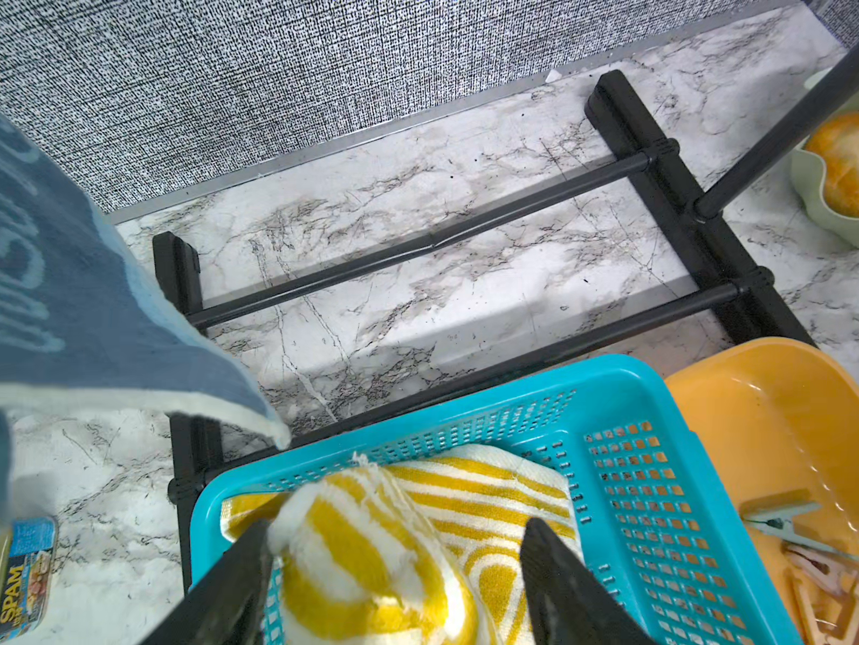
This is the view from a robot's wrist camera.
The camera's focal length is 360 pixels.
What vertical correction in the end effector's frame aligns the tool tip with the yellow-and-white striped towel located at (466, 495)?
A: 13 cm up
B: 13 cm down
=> B
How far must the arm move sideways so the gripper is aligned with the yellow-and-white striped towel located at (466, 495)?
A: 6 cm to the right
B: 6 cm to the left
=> A
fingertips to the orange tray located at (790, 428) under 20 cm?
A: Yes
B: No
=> B
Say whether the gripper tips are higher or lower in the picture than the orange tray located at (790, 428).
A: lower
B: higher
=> A
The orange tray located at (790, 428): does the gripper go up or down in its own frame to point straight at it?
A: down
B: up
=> A
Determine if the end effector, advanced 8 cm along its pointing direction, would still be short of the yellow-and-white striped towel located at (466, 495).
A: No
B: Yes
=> B
